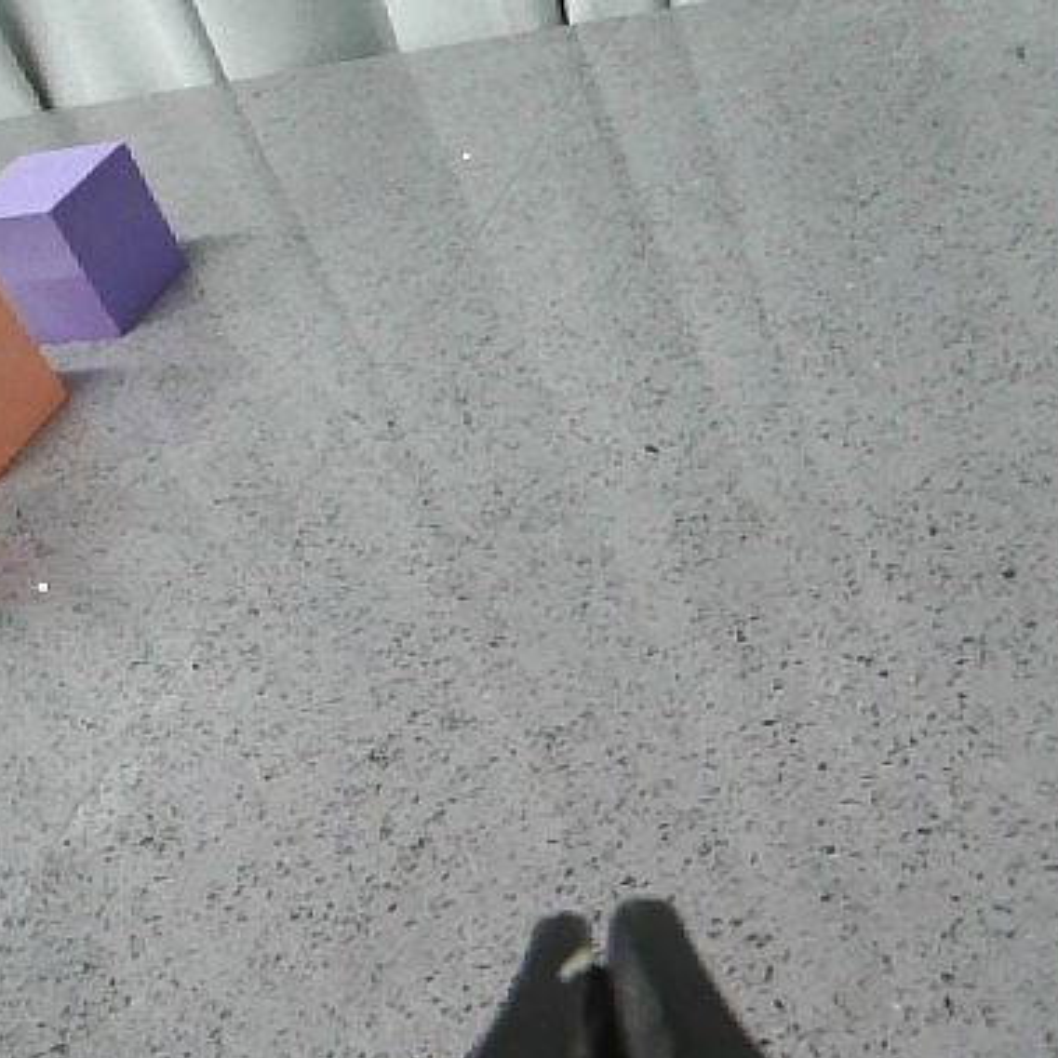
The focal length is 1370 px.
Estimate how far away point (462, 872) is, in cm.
32.6
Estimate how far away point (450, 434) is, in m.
0.465
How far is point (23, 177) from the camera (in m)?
0.591
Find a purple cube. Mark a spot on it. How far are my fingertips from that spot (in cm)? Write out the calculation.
Where the fingertips would meet: at (635, 1014), depth: about 11.7 cm
Purple cube: at (71, 235), depth: about 56.6 cm
Forward = object depth - fingertip depth = 56.6 - 11.7 = 44.9 cm
Right of the fingertips: about -21.9 cm
Down from the fingertips: about -19.6 cm
Total distance = sqrt(forward^2 + right^2 + down^2) = sqrt(44.9^2 + (-21.9)^2 + (-19.6)^2) = 53.7 cm
